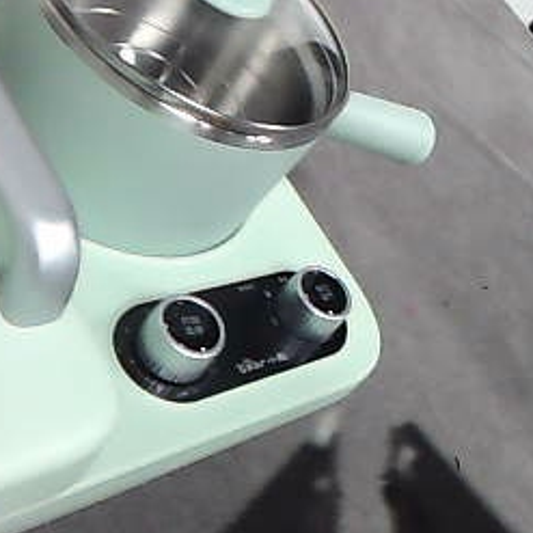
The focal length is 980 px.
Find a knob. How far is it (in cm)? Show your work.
Location: (180, 331)
Endpoints: (148, 370), (212, 306)
Apparent size = sqrt((212 - 148)^2 + (370 - 306)^2) = 91 px
Actual size ≈ 3.9 cm
Depth = focal length * actual size / apparent size = 980 * 3.9 / 91 = 42.0 cm
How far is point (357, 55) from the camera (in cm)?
81.2
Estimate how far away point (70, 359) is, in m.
0.347
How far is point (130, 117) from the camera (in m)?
0.386
